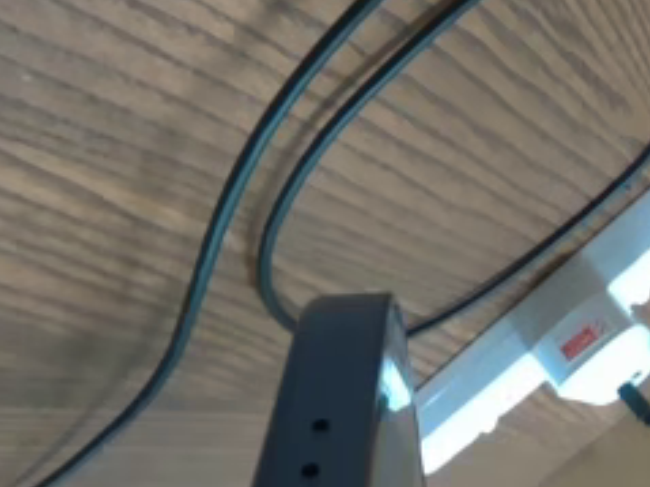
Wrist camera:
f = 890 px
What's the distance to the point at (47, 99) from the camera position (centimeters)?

Somewhere near 20.3 cm.

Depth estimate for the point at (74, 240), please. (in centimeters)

24.3 cm or so.

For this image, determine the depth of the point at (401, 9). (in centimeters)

23.7 cm or so.

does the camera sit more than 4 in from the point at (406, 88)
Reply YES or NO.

YES

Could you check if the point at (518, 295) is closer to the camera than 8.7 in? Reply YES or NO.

NO

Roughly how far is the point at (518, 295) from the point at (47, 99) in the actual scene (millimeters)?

It comes to 281 mm.

